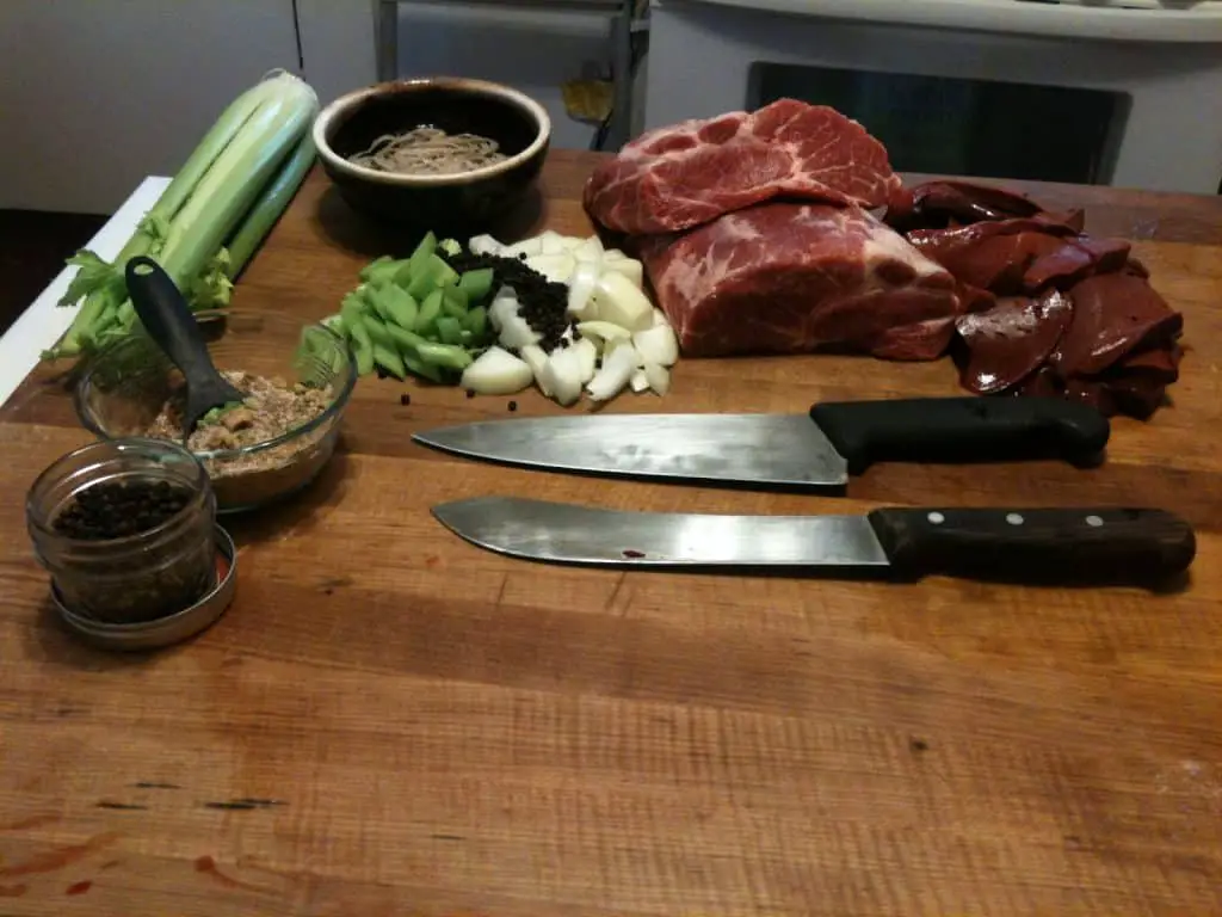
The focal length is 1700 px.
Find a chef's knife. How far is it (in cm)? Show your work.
Position in the image: (843, 540)
Opposite edges: (433, 509), (1190, 552)
Size in pixels = √((1190 − 433)² + (552 − 509)²) = 758 px
Physical size ≈ 32.8 cm
Distance = focal length × physical size / size in pixels = 1700 × 32.8 / 758 = 73.6 cm
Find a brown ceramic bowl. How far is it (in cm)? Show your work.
Position in the image: (451, 116)
Opposite edges: (319, 148), (547, 153)
Size in pixels = √((547 − 319)² + (153 − 148)²) = 228 px
Physical size ≈ 12.6 cm
Distance = focal length × physical size / size in pixels = 1700 × 12.6 / 228 = 93.9 cm
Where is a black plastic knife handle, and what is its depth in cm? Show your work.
Position in the image: (1037, 545)
Opposite edges: (878, 540), (1193, 549)
Size in pixels = √((1193 − 878)² + (549 − 540)²) = 315 px
Physical size ≈ 13.5 cm
Distance = focal length × physical size / size in pixels = 1700 × 13.5 / 315 = 72.9 cm
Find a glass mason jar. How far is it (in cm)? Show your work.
Position in the image: (129, 558)
Opposite edges: (48, 469), (204, 595)
Size in pixels = √((204 − 48)² + (595 − 469)²) = 201 px
Physical size ≈ 8.0 cm
Distance = focal length × physical size / size in pixels = 1700 × 8.0 / 201 = 67.7 cm
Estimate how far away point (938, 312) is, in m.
0.868
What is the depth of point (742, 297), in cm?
85.4
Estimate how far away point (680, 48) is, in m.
1.153
